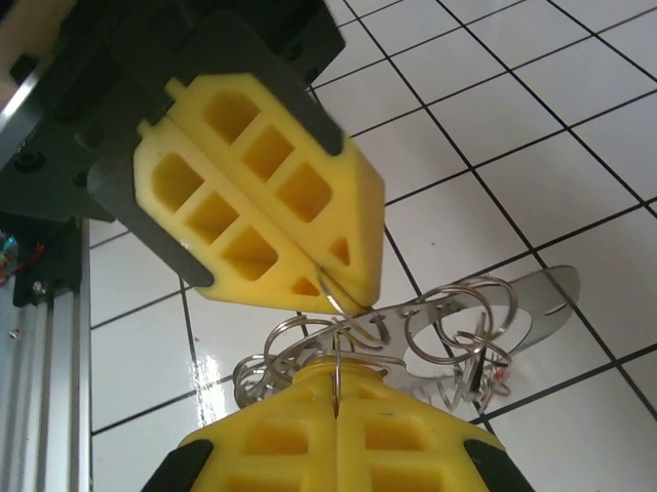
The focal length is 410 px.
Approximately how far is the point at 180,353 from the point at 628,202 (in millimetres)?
404

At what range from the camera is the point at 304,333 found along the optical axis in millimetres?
343

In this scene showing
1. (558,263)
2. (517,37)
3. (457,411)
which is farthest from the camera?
(517,37)

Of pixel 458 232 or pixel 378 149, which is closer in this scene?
pixel 458 232

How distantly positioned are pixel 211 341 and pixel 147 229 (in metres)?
0.282

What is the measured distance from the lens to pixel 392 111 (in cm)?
44.5

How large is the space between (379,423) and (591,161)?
38.6cm

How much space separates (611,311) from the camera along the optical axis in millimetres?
297

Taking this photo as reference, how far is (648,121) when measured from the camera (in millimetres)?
368

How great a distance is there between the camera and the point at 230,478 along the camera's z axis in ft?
0.186

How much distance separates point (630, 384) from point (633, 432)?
0.030 m

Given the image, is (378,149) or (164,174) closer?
(164,174)

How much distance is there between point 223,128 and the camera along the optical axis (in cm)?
9.1

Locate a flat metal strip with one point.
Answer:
(534, 303)

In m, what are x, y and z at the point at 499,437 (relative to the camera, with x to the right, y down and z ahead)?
(0.117, 0.128, 0.274)

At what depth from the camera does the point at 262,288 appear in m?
0.093

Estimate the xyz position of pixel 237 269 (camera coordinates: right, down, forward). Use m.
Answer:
(-0.021, 0.004, 0.094)

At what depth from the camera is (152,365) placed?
1.171 ft
